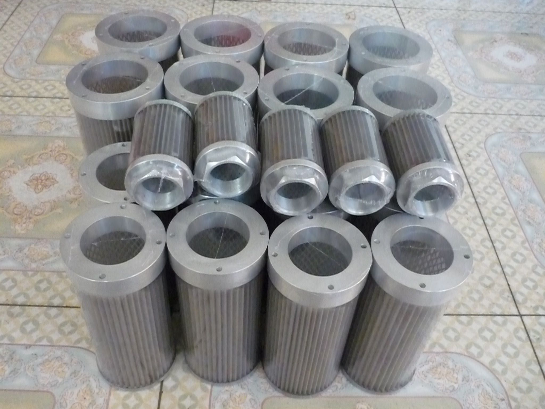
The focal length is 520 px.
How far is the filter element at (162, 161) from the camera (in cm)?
56.5
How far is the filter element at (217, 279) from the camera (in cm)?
61.5
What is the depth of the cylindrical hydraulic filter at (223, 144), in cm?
58.1
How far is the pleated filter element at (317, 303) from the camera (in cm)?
61.0
